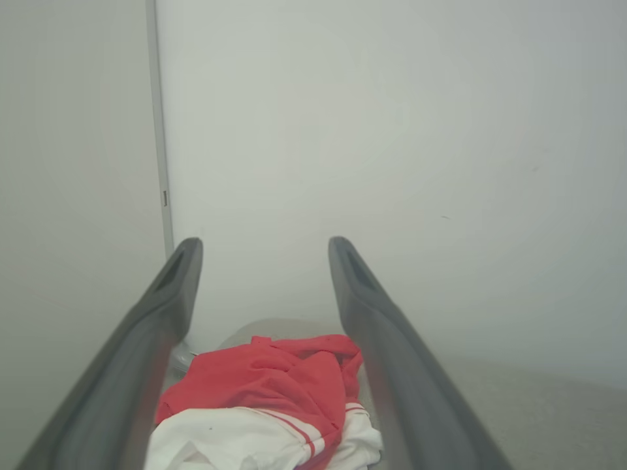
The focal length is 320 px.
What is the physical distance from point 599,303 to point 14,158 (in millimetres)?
930

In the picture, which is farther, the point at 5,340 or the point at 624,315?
the point at 624,315

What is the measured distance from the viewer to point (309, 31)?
56.0 cm

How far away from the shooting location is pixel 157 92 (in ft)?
2.169

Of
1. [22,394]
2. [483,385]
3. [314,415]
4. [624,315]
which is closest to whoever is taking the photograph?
[314,415]

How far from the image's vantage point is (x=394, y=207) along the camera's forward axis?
0.600 meters

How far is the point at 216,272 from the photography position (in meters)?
0.771

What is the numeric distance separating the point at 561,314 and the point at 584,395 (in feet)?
0.611

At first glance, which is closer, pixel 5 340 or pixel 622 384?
pixel 5 340

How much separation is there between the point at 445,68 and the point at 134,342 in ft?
1.936

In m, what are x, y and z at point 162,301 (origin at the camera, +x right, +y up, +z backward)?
(-0.037, -0.016, -0.074)

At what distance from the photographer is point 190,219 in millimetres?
753

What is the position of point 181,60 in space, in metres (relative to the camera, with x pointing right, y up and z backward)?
(-0.281, 0.376, -0.644)

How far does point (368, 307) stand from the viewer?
0.257ft

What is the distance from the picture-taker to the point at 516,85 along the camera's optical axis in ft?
1.635

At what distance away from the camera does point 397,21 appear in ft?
1.702

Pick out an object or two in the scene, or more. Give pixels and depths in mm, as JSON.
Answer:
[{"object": "garment", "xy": [264, 405], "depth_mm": 293}]

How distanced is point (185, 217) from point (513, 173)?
66.6 cm
